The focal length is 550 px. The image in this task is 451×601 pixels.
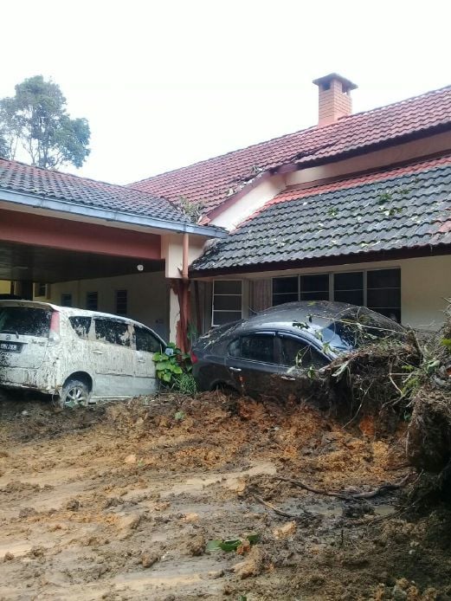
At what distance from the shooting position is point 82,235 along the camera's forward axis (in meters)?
9.94

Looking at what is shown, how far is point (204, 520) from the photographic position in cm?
447

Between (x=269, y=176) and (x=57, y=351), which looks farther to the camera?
(x=269, y=176)

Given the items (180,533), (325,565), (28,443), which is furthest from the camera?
(28,443)

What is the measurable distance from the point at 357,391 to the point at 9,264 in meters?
10.9

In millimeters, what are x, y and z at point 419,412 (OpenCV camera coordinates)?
(1267, 732, 3580)

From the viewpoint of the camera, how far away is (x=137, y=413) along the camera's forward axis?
27.2 feet

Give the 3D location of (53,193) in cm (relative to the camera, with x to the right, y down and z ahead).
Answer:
(-281, -174, 893)

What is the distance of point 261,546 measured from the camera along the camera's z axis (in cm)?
381

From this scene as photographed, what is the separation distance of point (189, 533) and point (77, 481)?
6.55 feet

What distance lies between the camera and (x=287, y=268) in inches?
373

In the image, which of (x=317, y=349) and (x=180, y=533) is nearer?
(x=180, y=533)

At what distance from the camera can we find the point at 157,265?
13.2 meters

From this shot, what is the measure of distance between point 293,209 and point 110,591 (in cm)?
921

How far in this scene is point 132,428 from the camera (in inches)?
304

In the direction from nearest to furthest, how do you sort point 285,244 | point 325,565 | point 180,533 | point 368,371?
point 325,565 < point 180,533 < point 368,371 < point 285,244

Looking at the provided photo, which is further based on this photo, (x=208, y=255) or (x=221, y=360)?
(x=208, y=255)

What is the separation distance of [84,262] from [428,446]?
10.7 metres

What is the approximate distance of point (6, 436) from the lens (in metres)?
7.32

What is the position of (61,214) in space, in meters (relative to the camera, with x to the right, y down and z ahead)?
(-2.71, -1.43, 9.09)

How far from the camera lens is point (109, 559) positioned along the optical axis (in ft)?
12.2

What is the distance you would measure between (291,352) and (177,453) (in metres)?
1.96

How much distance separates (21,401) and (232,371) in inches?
133
